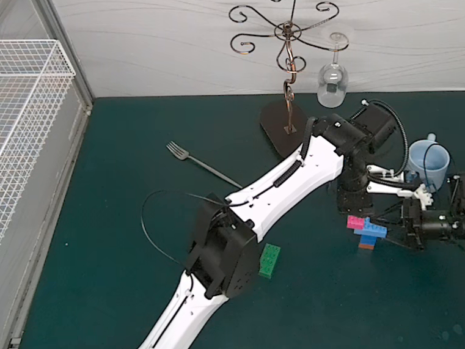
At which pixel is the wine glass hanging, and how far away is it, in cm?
(333, 83), 100.1 cm
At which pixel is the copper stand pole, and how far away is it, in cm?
(288, 34), 91.6 cm
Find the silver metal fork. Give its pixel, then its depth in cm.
(178, 151), 113.3 cm
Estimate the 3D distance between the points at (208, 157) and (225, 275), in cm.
55.6
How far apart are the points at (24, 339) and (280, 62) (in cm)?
70.6
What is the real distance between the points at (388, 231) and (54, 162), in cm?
84.4
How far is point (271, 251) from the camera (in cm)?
93.2
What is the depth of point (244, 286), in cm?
62.3
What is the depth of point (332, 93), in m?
0.984
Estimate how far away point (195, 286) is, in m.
0.616
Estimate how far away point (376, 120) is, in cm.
74.6
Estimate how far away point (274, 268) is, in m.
0.919
